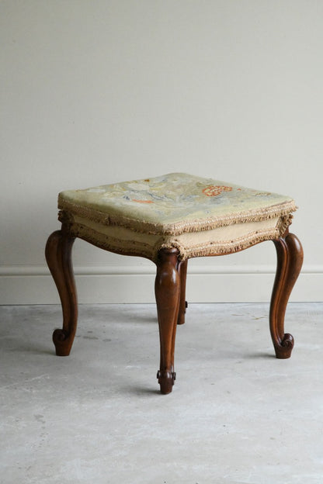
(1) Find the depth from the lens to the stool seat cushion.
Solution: 2.57 meters
